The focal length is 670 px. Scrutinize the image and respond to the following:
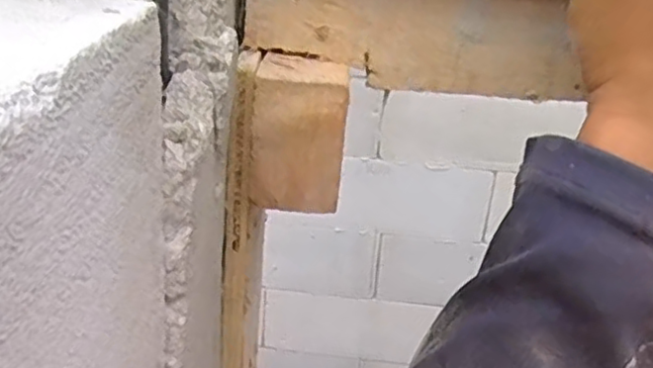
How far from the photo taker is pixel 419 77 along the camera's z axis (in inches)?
11.37

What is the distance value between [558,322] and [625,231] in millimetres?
35

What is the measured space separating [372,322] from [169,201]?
72.99 inches

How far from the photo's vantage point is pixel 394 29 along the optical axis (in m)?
0.28

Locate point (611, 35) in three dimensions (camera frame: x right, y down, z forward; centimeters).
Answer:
(9.0, -4.7, 21.2)

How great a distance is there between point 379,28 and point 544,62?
0.07 metres

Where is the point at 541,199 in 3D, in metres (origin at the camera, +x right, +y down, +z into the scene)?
(0.066, 0.005, 0.206)

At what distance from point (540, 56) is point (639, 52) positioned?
0.08 meters

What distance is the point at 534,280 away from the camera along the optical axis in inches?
8.26

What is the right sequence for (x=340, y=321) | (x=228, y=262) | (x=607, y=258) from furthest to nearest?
(x=340, y=321) > (x=228, y=262) > (x=607, y=258)

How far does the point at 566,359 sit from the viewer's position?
205mm

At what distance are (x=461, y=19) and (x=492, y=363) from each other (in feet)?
0.46

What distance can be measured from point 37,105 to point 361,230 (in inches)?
69.94

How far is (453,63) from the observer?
0.942 feet

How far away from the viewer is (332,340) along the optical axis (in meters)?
2.02

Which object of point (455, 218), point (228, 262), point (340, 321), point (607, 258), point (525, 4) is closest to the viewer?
point (607, 258)

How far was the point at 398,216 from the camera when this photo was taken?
1800 millimetres

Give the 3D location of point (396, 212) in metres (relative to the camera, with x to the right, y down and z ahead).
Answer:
(0.186, 0.075, 1.794)

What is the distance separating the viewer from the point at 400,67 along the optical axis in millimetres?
287

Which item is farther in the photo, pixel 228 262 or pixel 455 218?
pixel 455 218

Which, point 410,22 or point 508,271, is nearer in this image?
point 508,271

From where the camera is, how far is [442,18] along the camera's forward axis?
278 mm

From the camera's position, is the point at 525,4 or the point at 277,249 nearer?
the point at 525,4
